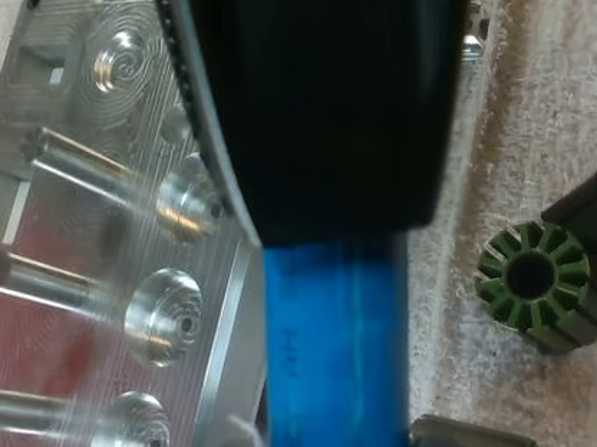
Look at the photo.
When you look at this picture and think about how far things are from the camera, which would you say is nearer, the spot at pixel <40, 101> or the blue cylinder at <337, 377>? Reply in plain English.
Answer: Measured from the camera, the closer of the spot at pixel <40, 101> and the blue cylinder at <337, 377> is the blue cylinder at <337, 377>.
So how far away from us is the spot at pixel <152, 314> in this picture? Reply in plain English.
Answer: The spot at pixel <152, 314> has a depth from the camera of 35.3 centimeters.
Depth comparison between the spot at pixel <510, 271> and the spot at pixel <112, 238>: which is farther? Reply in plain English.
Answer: Looking at the spot at pixel <510, 271> and the spot at pixel <112, 238>, the one further back is the spot at pixel <112, 238>.
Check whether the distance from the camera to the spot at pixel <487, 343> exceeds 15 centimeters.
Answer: Yes
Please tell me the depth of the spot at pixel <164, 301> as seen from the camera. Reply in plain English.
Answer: The spot at pixel <164, 301> is at a depth of 35.2 centimeters.
